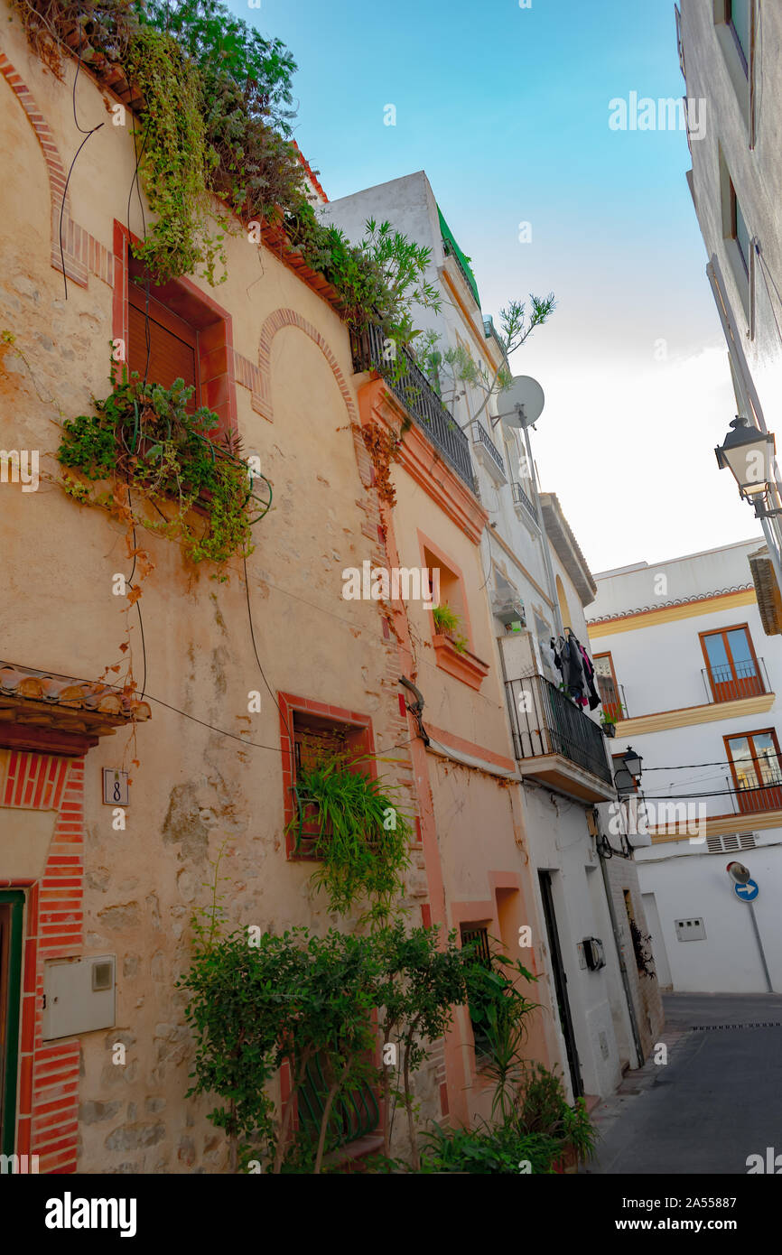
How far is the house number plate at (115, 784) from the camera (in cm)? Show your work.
Endpoints: (115, 768), (115, 806)
Physical span ≈ 18.4 cm
Span in the image = 806 - 768 = 38 px
Focal length ≈ 850 px
Depth = focal length * physical span / span in the image = 850 * 18.4 / 38 = 411.6 cm
